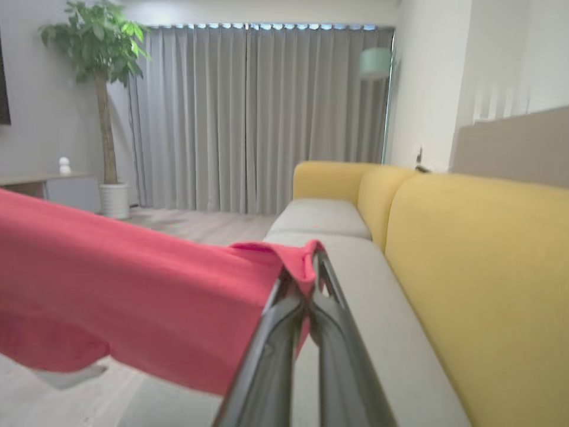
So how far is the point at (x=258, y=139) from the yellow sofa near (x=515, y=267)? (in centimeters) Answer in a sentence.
Going straight from the point at (x=258, y=139) to the yellow sofa near (x=515, y=267) covers 322 centimetres.
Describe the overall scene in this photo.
This is a living room seen from a gripper that is holding a pinkish-red cloth. A sofa with a yellow back and pale grey seats runs along the right side, and closed grey curtains cover the far end. On the left, a tall leafy plant stands in a white pot beside a low cabinet.
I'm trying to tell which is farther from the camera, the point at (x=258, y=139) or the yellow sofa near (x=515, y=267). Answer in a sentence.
Of the point at (x=258, y=139) and the yellow sofa near (x=515, y=267), the camera is farther from the point at (x=258, y=139).
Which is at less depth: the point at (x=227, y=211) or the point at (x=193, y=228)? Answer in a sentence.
From the camera's viewpoint, the closer of the point at (x=227, y=211) and the point at (x=193, y=228) is the point at (x=193, y=228).
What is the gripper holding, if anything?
The gripper is pinching a piece of pinkish-red fabric between its jaws.
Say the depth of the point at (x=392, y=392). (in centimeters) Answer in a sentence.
The distance between the lens and the point at (x=392, y=392) is 43 centimetres.
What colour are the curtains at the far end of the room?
The curtains are grey.
